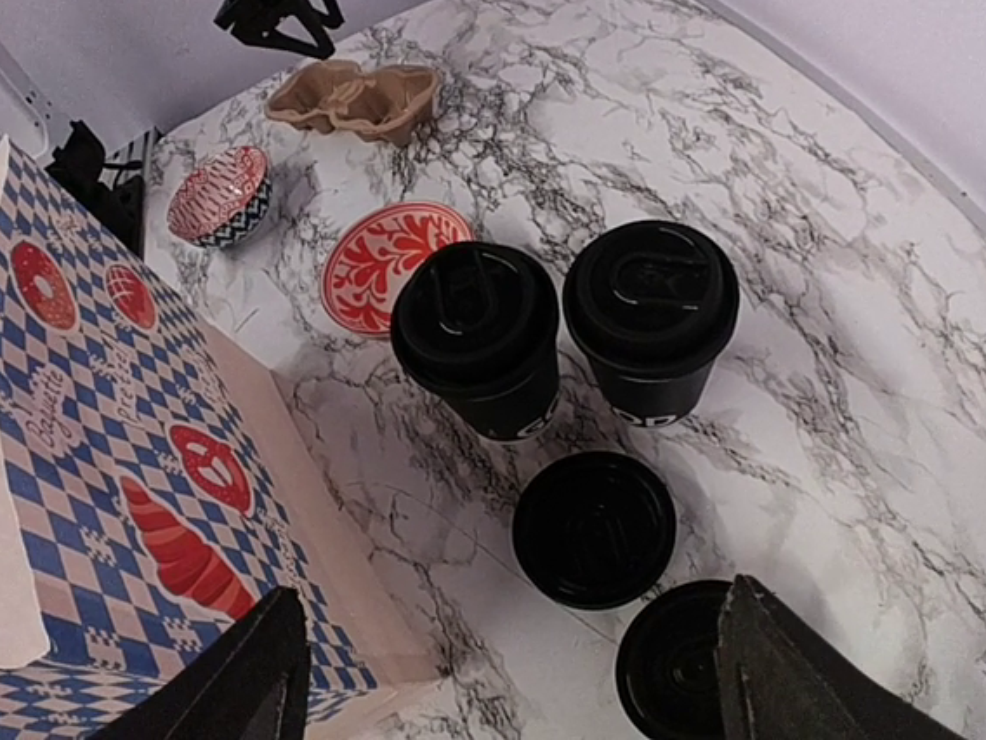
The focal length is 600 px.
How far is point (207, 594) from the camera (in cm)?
15.9
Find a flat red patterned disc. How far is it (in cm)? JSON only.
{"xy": [393, 263], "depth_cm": 45.8}
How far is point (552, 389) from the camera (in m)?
0.33
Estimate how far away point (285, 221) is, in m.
0.55
